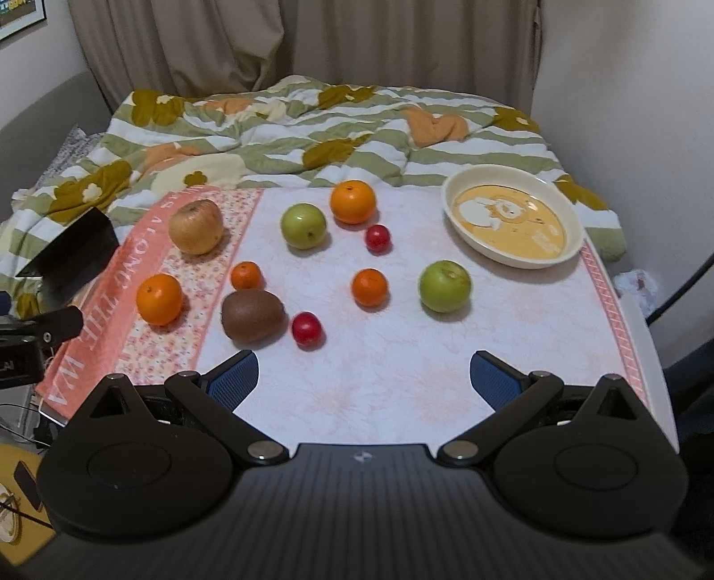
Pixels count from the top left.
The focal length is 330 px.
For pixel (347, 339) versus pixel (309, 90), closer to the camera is pixel (347, 339).
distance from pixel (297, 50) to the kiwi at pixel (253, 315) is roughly 55 inches
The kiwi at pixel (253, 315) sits 12 inches from the camera.
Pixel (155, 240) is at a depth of 16 inches.
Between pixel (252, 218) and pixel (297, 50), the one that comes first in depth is pixel (252, 218).
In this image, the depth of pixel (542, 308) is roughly 13 inches.
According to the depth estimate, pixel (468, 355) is 12 inches from the camera.
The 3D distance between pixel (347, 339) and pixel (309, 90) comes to 46 inches.
